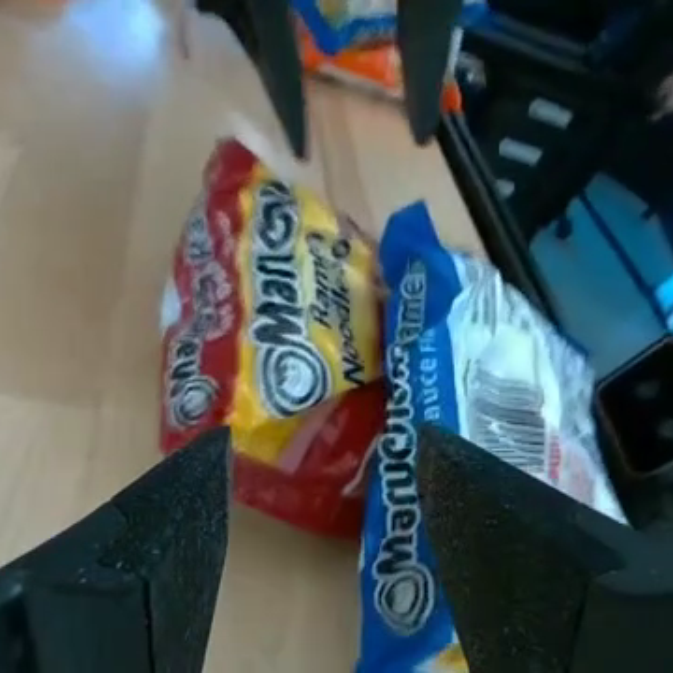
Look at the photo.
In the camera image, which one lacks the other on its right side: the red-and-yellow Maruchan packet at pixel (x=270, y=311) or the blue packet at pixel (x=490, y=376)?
the blue packet
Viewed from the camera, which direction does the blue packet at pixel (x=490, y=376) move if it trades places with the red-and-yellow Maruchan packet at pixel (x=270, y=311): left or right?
left
